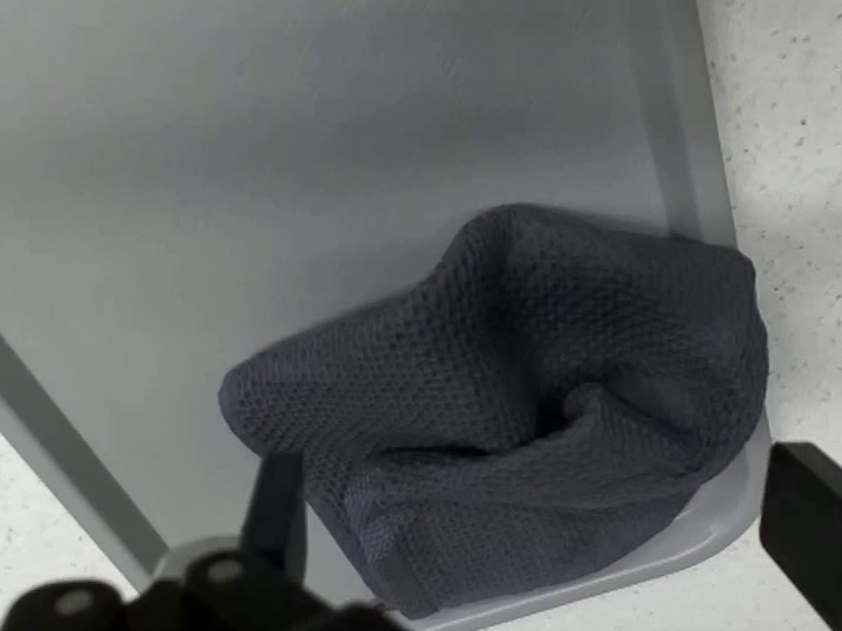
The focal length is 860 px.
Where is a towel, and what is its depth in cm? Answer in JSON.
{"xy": [507, 371], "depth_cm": 34.0}
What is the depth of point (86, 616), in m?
0.11
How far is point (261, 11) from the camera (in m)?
0.28
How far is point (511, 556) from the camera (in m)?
0.40
